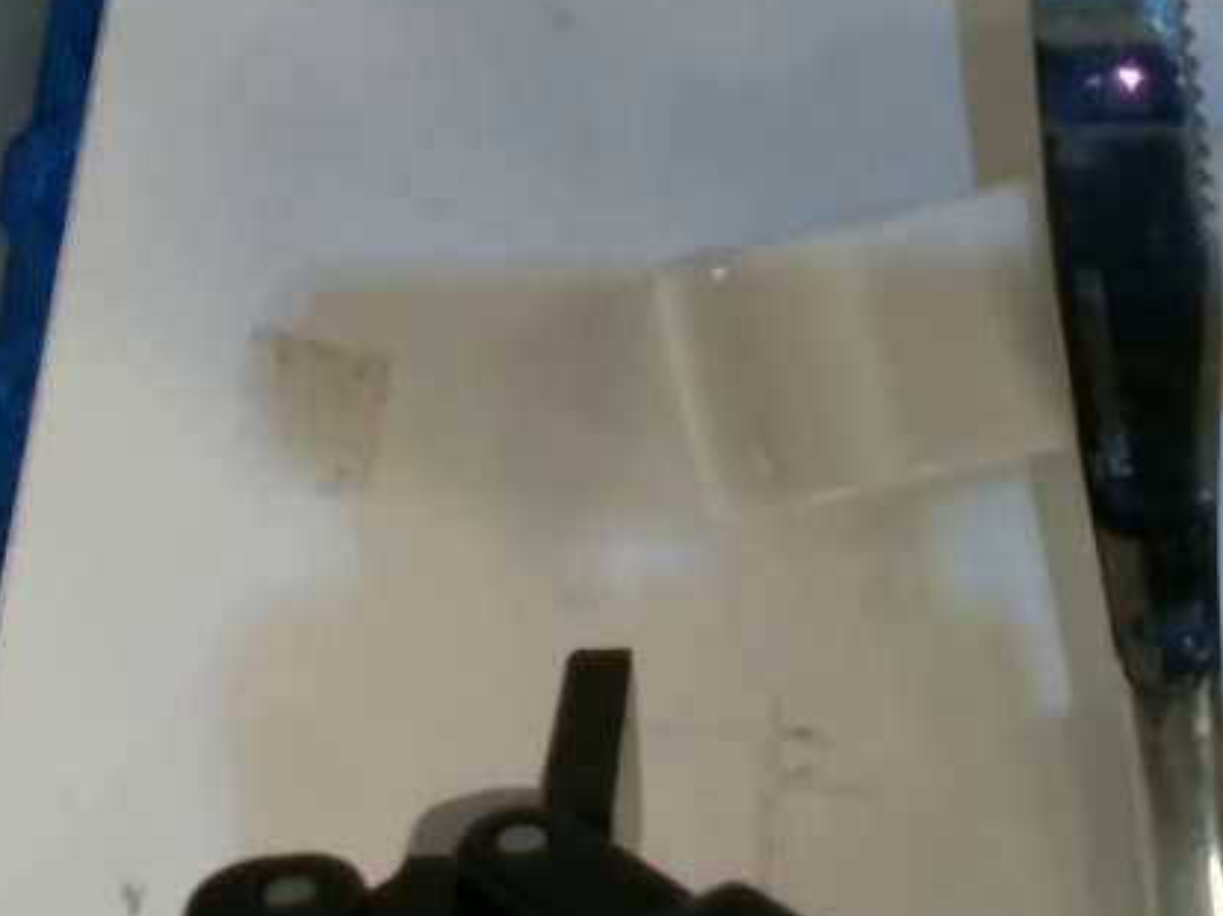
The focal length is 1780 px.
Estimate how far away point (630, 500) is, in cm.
22.3
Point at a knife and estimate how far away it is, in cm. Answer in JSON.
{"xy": [1118, 90], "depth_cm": 18.9}
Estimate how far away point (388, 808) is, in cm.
23.1
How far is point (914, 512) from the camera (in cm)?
21.8
